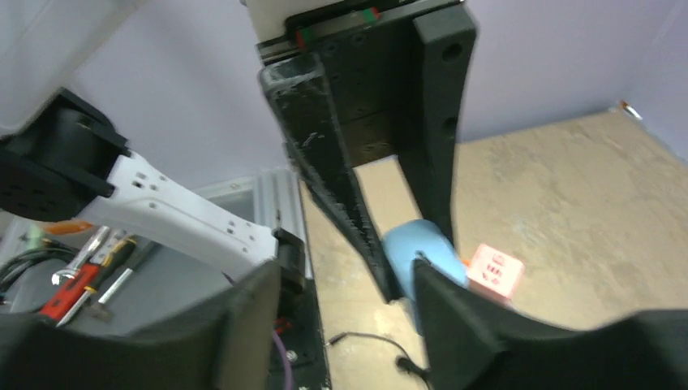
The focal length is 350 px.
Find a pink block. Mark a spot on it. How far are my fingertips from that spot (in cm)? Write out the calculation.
Where the fingertips would meet: at (346, 262), depth: about 14.8 cm
Pink block: at (495, 272), depth: about 45.8 cm
Forward = object depth - fingertip depth = 45.8 - 14.8 = 31.0 cm
Right of the fingertips: about 19.1 cm
Down from the fingertips: about 6.8 cm
Straight-line distance = sqrt(forward^2 + right^2 + down^2) = sqrt(31.0^2 + 19.1^2 + 6.8^2) = 37.0 cm
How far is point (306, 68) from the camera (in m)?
0.120
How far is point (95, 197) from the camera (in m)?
0.293
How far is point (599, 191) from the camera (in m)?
0.626
